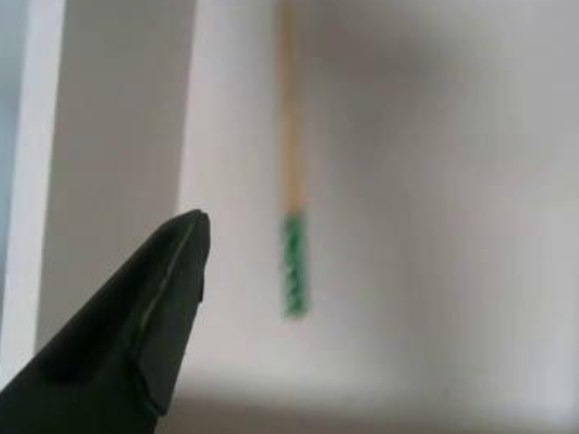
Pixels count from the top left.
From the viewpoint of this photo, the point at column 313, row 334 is 0.377m away.
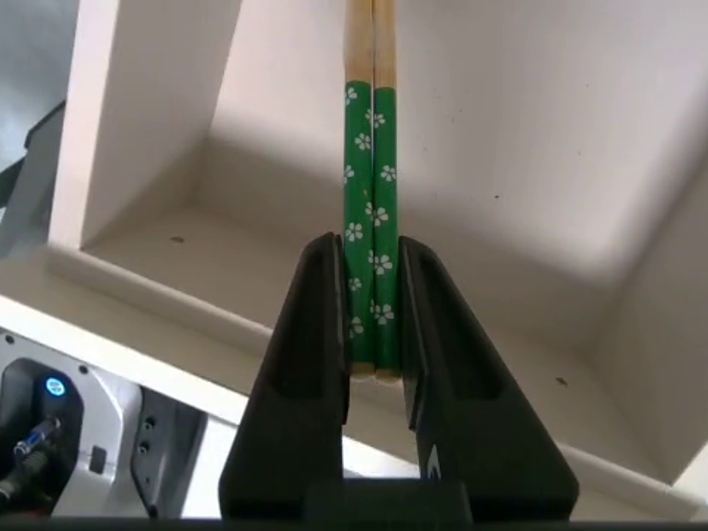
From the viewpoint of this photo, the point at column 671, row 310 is 0.276m away.
